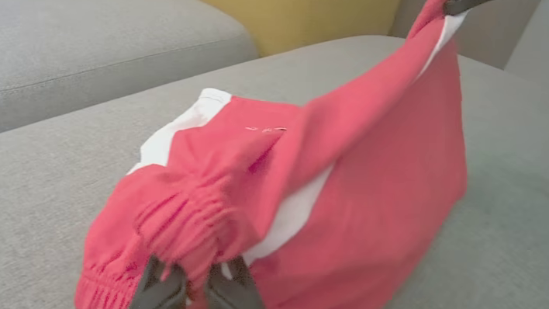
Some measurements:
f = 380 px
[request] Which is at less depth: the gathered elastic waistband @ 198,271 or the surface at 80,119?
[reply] the gathered elastic waistband @ 198,271
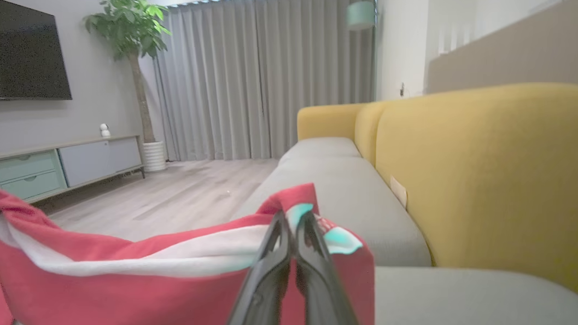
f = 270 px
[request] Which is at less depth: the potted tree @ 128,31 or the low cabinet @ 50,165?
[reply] the low cabinet
